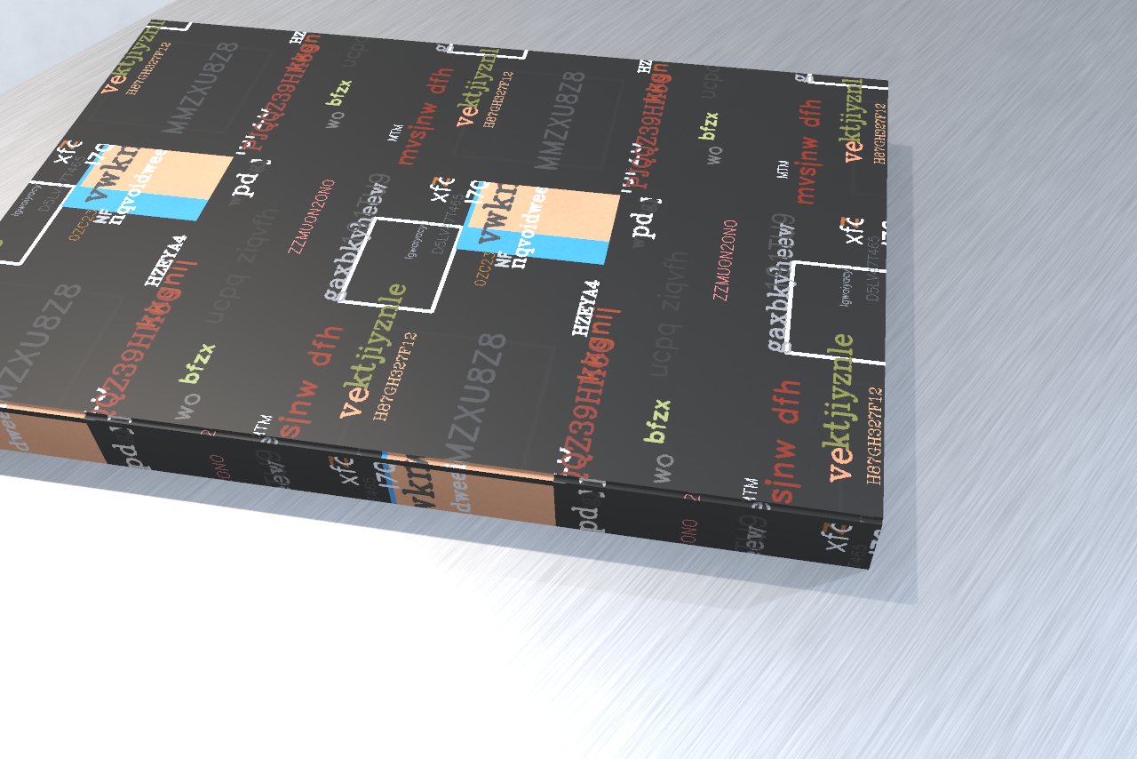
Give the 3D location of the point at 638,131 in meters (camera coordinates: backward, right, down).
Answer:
(-0.306, 0.018, -0.064)

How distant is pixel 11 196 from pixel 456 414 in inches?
6.25

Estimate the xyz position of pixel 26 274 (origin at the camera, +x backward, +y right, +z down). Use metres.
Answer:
(-0.276, -0.126, -0.024)

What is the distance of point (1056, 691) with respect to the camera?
0.717 feet

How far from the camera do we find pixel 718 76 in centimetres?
32.1

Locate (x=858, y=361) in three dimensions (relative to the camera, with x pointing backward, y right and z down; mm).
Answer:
(-251, 61, -4)

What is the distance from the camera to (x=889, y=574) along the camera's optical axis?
9.28 inches

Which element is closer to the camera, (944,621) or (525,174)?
(944,621)

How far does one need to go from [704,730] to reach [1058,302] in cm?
14.2

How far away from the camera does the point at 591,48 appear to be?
14.19 inches

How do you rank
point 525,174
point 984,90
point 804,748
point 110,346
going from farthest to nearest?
point 984,90, point 525,174, point 110,346, point 804,748

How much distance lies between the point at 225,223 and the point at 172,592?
0.307 ft

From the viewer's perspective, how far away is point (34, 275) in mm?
275

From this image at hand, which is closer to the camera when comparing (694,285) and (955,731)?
(955,731)

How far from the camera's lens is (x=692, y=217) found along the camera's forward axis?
283mm

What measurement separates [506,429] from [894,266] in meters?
0.11

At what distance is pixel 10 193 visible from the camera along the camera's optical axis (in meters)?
0.32

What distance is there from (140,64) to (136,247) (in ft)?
0.26

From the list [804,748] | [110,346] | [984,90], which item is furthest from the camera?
[984,90]

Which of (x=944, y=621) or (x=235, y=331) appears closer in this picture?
(x=944, y=621)

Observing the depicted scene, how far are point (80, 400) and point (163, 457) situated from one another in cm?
2.1

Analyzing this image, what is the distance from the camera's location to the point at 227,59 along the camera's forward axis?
1.088ft

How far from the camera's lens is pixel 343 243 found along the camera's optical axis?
28.0 centimetres
